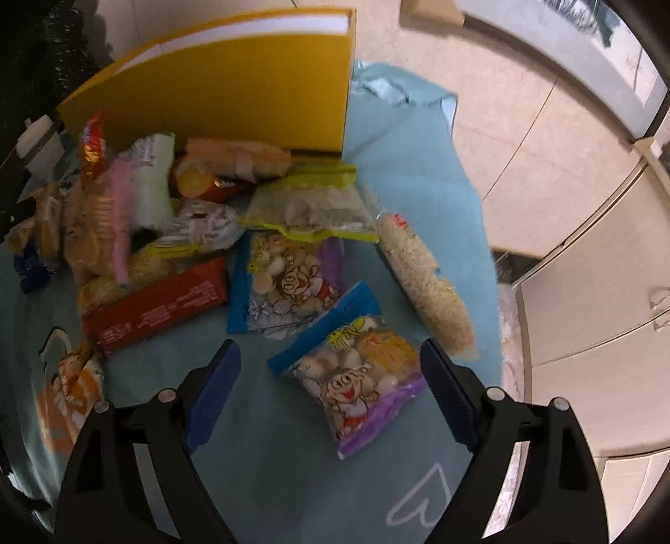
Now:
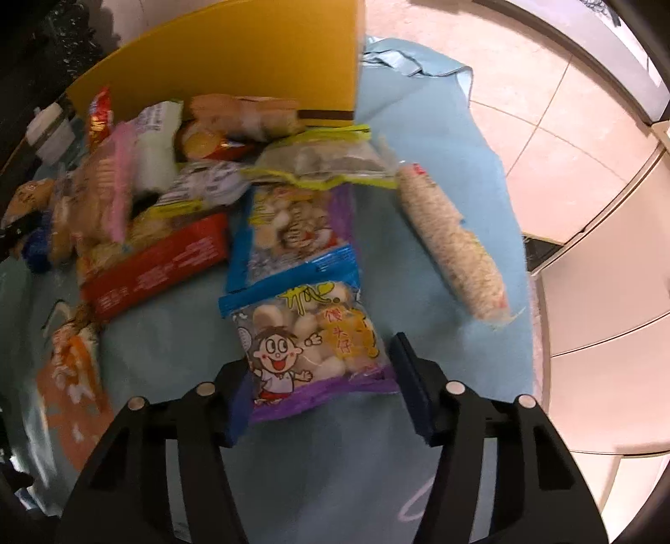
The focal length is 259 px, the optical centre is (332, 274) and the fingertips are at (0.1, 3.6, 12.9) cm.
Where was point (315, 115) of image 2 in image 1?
[305, 153]
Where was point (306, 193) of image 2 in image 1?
[298, 242]
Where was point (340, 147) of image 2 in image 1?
[328, 195]
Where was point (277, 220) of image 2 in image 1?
[273, 266]
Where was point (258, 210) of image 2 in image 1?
[255, 257]
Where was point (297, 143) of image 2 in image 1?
[288, 189]
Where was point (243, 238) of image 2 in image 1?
[242, 282]
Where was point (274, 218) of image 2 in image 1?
[270, 265]
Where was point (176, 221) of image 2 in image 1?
[175, 261]
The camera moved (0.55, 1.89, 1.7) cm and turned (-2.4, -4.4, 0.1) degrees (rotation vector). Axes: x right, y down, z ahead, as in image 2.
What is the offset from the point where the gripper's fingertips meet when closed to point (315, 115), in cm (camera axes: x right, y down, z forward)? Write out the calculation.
Match in image 1: (305, 153)
Lens distortion: too large to triangulate
Estimated depth ≈ 17.8 cm
Right of the camera ≈ -1.4 cm
Down from the camera ≈ -12.7 cm
Offset = (right, down, depth) − fingertips = (-1.4, -12.7, 17.8) − (0.1, 3.6, 12.9) = (-1.5, -16.3, 4.9) cm
If I closed now, would that point be between the fingertips? no
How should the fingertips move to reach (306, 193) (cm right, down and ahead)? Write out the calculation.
Match in image 1: (298, 242)
Lens distortion: too large to triangulate
Estimated depth ≈ 14.2 cm
Right of the camera ≈ -1.5 cm
Down from the camera ≈ -4.6 cm
Offset = (right, down, depth) − fingertips = (-1.5, -4.6, 14.2) − (0.1, 3.6, 12.9) = (-1.6, -8.2, 1.3) cm
If I closed now, would that point be between the fingertips? no
